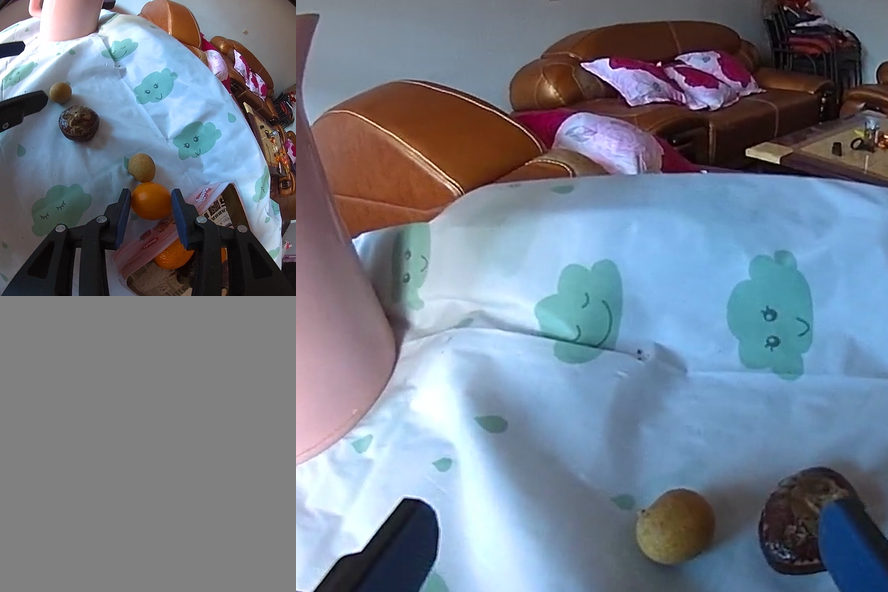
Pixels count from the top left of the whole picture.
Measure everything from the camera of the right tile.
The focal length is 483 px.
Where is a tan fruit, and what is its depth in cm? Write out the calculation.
Pixel: (676, 526)
Endpoints: (640, 551), (709, 505)
Apparent size = sqrt((709 - 640)^2 + (551 - 505)^2) = 83 px
True size: about 2.7 cm
Distance = focal length * true size / apparent size = 483 * 2.7 / 83 = 15.7 cm
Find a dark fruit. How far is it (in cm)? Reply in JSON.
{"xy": [798, 515], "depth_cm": 14.7}
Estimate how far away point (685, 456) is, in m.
0.195
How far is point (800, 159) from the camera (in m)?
1.418
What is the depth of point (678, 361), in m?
0.236
